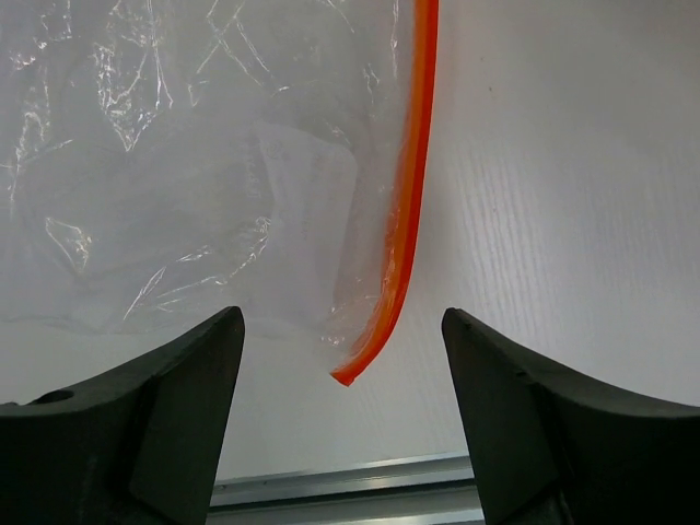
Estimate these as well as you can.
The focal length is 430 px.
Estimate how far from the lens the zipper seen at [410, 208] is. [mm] 247 mm
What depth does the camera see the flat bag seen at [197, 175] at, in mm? 265 mm
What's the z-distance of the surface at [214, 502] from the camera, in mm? 318 mm
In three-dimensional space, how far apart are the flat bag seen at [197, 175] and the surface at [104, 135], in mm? 67 mm
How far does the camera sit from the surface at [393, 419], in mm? 280 mm
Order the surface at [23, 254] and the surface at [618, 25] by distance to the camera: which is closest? the surface at [618, 25]
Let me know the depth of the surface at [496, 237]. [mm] 245 mm
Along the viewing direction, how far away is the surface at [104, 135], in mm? 269 mm
